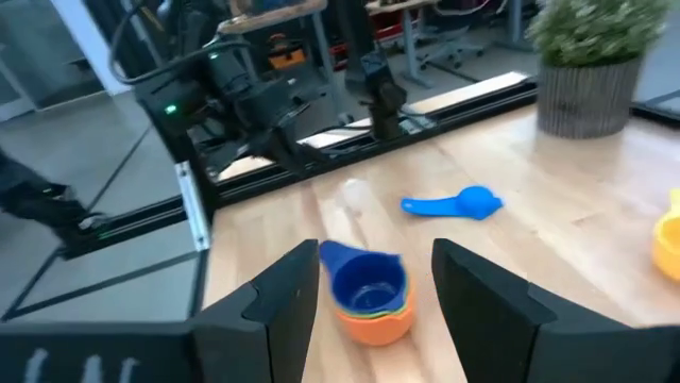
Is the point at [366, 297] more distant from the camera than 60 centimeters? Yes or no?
No.
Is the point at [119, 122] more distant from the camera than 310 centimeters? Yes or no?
Yes.
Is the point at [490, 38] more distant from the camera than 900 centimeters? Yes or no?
No.
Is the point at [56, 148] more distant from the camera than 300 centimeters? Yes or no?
Yes.
